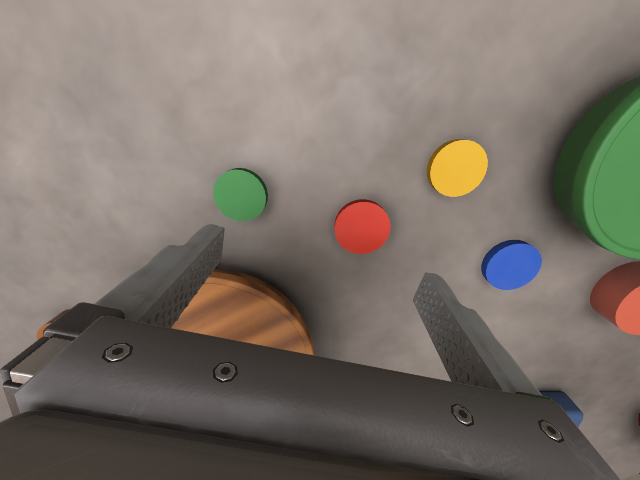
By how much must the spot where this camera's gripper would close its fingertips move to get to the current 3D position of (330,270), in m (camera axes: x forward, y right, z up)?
(0.089, 0.007, -0.013)

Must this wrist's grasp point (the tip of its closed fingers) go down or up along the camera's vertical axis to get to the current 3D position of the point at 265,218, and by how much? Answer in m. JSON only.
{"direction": "up", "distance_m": 0.032}

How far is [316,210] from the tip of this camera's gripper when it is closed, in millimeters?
78

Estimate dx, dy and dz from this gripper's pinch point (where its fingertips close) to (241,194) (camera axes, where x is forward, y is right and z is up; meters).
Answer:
(0.055, -0.061, 0.049)

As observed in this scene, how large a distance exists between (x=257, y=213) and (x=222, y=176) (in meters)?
0.04

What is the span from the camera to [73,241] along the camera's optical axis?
0.23m

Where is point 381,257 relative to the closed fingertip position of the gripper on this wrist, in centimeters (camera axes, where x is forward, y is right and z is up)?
(8.3, 5.1, -0.1)

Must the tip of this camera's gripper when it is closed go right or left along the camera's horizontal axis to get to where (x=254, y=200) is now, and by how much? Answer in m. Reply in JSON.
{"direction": "left", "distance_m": 0.052}

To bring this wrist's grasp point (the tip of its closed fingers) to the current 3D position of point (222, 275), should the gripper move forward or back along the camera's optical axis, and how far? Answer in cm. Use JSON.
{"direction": "forward", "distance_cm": 6.4}

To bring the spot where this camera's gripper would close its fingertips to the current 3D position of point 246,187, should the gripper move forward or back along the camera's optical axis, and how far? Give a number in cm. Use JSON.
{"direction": "forward", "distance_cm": 5.3}

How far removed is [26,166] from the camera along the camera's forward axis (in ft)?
0.69

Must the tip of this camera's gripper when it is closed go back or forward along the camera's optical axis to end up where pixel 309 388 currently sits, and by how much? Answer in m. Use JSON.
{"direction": "back", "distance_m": 0.097}

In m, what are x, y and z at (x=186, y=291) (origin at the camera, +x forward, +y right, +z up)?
(0.109, -0.053, -0.020)

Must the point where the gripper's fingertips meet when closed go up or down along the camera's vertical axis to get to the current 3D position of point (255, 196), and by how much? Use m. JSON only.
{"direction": "up", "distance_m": 0.047}

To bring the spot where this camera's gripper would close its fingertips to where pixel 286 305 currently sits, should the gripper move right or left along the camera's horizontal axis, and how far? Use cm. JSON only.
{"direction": "left", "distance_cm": 3.0}

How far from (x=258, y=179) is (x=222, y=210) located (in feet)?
0.13

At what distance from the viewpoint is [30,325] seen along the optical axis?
27.4cm

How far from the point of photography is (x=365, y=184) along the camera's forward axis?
21.1 cm

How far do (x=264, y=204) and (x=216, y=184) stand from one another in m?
0.04

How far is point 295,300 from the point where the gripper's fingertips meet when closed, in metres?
0.11
